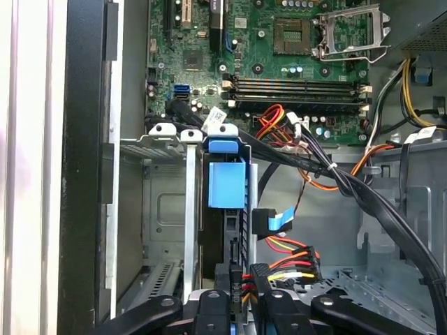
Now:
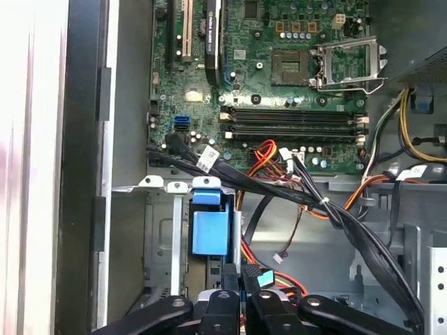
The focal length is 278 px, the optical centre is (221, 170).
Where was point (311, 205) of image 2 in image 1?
[318, 172]
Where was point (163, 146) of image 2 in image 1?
[163, 115]
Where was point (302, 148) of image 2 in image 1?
[306, 117]
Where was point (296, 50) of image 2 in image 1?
[298, 19]
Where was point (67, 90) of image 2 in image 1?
[70, 24]
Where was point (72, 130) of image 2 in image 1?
[76, 68]
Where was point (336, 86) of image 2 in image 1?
[338, 55]
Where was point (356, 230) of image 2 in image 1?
[367, 194]
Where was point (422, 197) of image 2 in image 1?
[433, 157]
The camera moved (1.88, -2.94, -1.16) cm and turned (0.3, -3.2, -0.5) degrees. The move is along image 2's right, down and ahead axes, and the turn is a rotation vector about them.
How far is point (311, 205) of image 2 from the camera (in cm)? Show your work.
Same point in image 1: (318, 172)
Lens distortion: small
Corrected for the turn = (318, 172) rotated by (-0.3, 3.2, 0.5) degrees = (336, 174)
Disparity in y = 174 - 205 = -31 px
Pixels from centre = 174 - 170 = 4 px
Depth = (focal length * move down - pixels from centre * move ahead) / disparity = (278 * (-2.94) - 4 * (-1.16)) / (-31) = (-817.32 - (-4.64)) / (-31) = -812.68 / (-31) = 26.2 cm
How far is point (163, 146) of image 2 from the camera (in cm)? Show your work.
Same point in image 1: (163, 115)
Lens distortion: small
Corrected for the turn = (163, 115) rotated by (-0.3, 3.2, 0.5) degrees = (180, 117)
Disparity in y = 117 - 146 = -29 px
Pixels from centre = 117 - 170 = -53 px
Depth = (focal length * move down - pixels from centre * move ahead) / disparity = (278 * (-2.94) - (-53) * (-1.16)) / (-29) = (-817.32 - 61.48) / (-29) = -878.8 / (-29) = 30.3 cm
